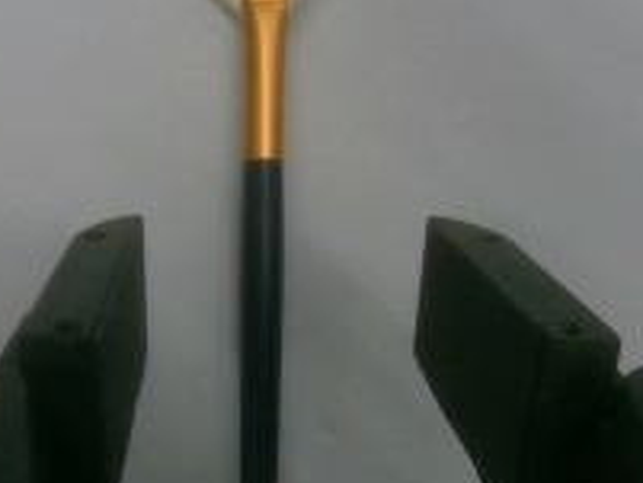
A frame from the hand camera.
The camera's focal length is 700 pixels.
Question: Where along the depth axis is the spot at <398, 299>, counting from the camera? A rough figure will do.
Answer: 14cm from the camera.

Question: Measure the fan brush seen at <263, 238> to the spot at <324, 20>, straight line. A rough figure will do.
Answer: I'd say 5cm.

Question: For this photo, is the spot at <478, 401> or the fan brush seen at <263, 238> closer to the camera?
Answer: Looks like the spot at <478, 401>.

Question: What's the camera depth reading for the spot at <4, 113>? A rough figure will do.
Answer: The depth is 13cm.

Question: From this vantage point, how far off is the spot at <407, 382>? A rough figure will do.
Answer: The spot at <407, 382> sits about 14cm away.

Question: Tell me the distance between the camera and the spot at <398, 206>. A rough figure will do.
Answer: Looks like 14cm.

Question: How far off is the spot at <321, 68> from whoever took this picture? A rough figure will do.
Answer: That's 14cm.

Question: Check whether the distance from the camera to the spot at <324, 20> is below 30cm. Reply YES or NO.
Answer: YES

